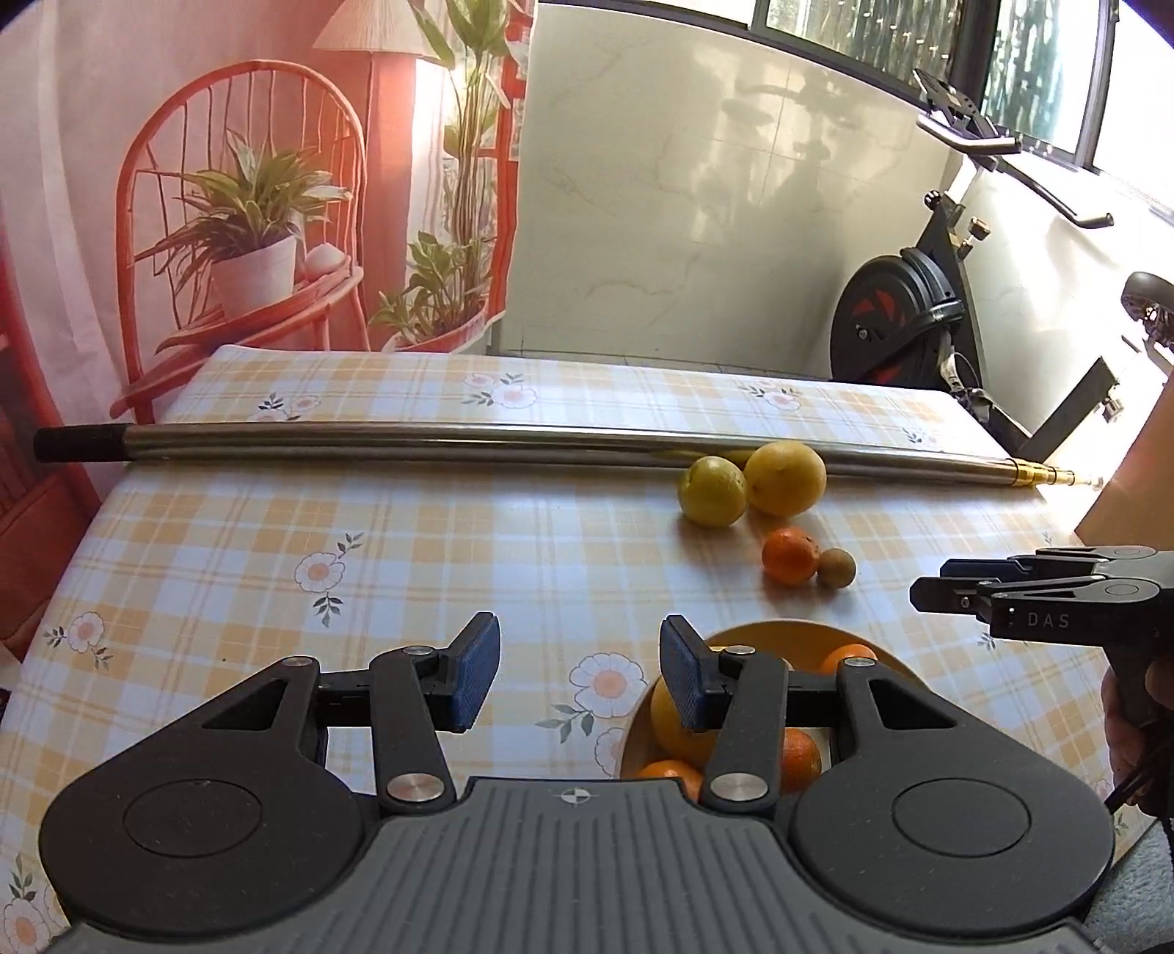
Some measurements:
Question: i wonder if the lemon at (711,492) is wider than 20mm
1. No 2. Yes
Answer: 2

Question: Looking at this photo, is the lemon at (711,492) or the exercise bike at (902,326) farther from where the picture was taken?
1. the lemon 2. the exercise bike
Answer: 2

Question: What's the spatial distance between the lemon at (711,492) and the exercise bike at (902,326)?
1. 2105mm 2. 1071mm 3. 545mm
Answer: 2

